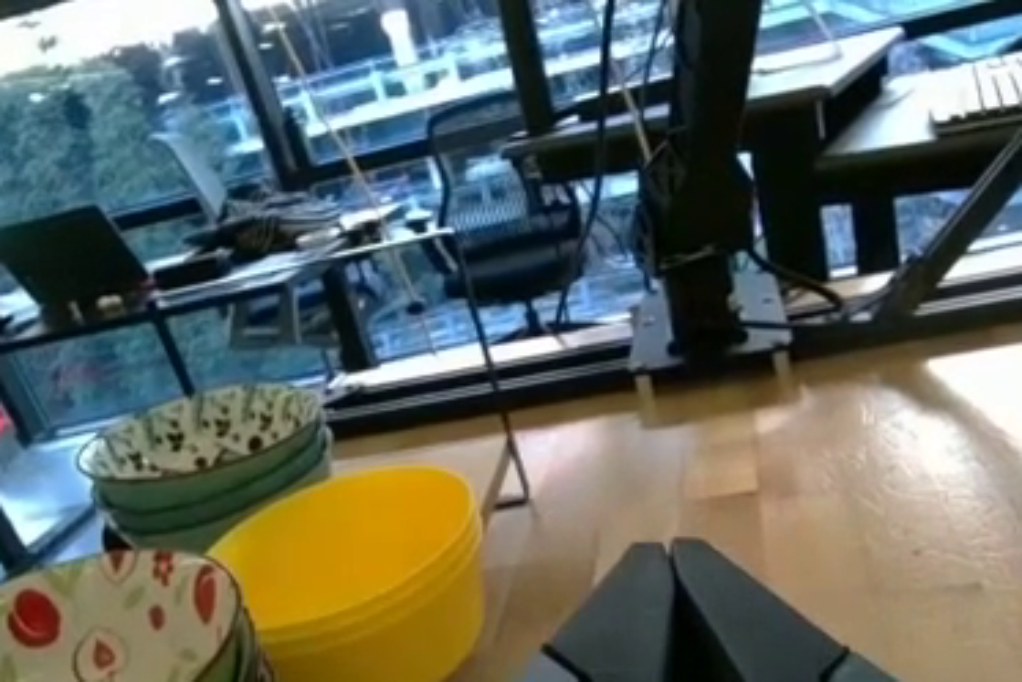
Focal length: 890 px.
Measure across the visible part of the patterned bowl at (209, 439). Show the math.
Physical size: about 12.2 cm
Edges: (92, 477), (322, 414)
Size in pixels = sqrt((322 - 92)^2 + (477 - 414)^2) = 238 px
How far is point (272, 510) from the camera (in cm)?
40.8
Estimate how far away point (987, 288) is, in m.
0.685
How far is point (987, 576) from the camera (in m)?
0.411
